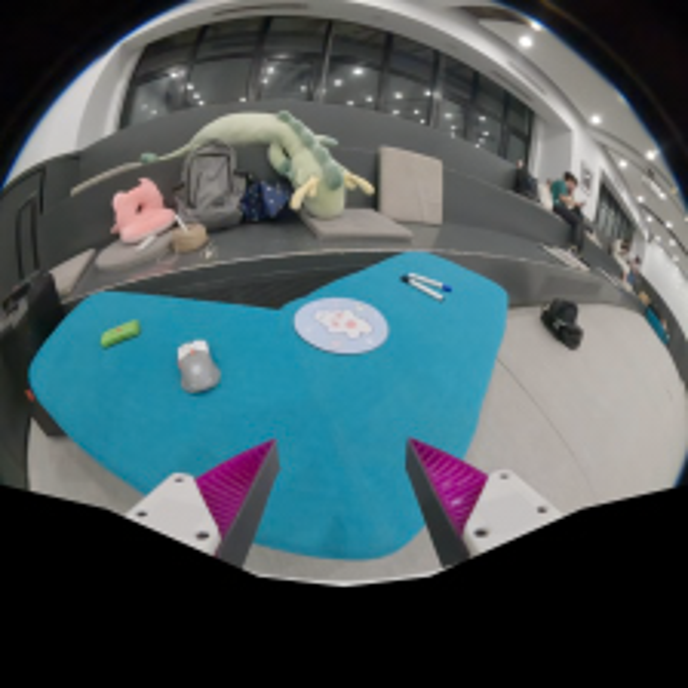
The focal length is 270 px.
1. As seen in the photo, which lies farther from the camera: pixel [566, 287] or the teal desk mat at [293, 431]?
pixel [566, 287]
2. Tell me if pixel [281, 348] is nearer to the camera than 63 cm.
yes
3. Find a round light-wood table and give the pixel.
not in view
4. how far away is the pink toy from the camera in this shot
In cm, please.
86.4
5. Camera-to-green plush toy at [277, 142] range, in cm?
99.1
